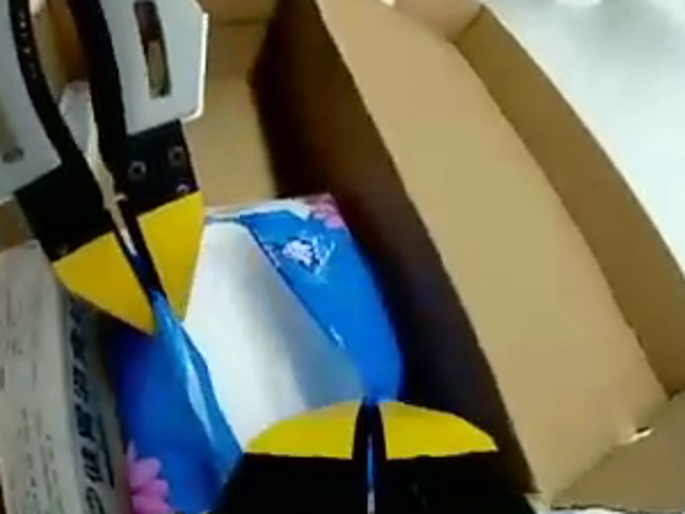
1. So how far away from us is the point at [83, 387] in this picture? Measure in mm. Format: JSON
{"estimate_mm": 147}
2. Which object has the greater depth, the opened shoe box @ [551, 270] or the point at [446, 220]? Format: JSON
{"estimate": "opened shoe box @ [551, 270]"}
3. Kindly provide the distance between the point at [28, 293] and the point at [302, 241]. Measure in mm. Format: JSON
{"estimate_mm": 102}
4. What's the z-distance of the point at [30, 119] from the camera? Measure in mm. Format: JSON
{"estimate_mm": 96}
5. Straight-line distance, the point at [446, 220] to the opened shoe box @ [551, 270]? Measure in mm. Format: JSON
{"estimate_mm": 70}
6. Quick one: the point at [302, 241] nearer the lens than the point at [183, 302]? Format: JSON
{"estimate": false}
